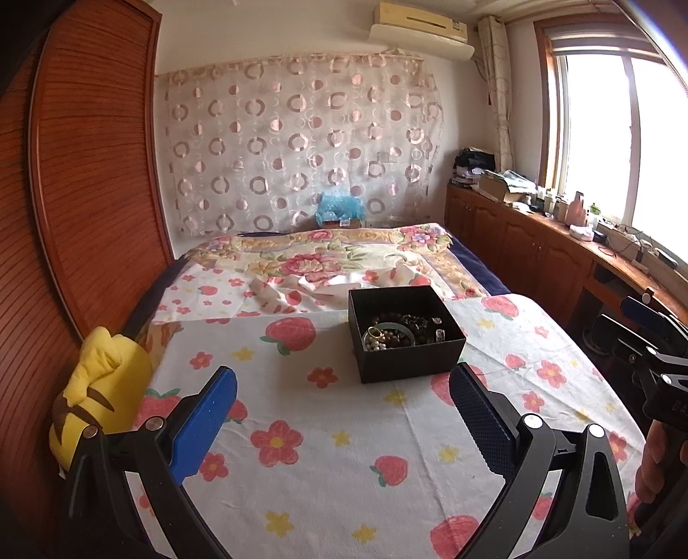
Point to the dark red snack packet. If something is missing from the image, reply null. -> null
